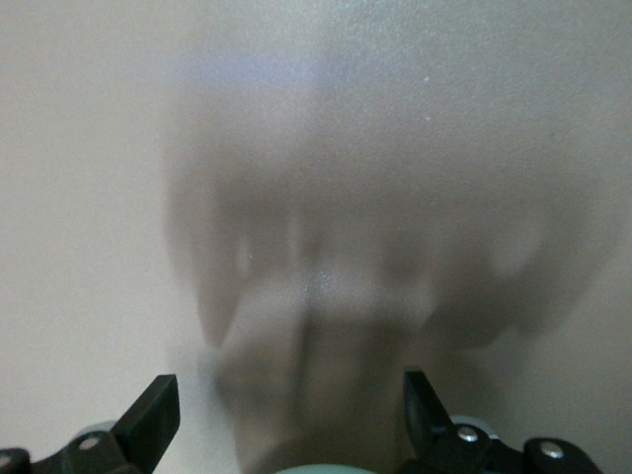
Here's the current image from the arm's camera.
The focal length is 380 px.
Of the point at x=250, y=94 and the point at x=251, y=338, is the latter farther from the camera? Yes
what is distance of the point at x=319, y=70 to the camera
Measure in mm. 121 millimetres
Could you work out the distance between the point at x=507, y=246 and the point at x=133, y=98 in mm? 140 millimetres
how far away is the point at x=507, y=246 from the camera in this shot
Measure in mm. 130 millimetres
The point at x=241, y=380 or the point at x=133, y=98: which one is farther away from the camera? The point at x=241, y=380
So how far is the point at x=147, y=395 from the point at x=319, y=70 in mm? 122 millimetres
Estimate the camera's range to the point at x=147, y=395. Measure in mm. 130 millimetres
